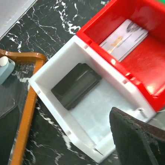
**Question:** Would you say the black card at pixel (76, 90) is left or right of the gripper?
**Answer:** right

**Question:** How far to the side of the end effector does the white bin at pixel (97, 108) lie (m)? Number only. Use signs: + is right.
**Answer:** 0.063

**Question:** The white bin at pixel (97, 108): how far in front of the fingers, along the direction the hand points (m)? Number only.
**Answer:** 0.091

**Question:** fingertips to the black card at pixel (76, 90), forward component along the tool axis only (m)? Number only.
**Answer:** 0.127

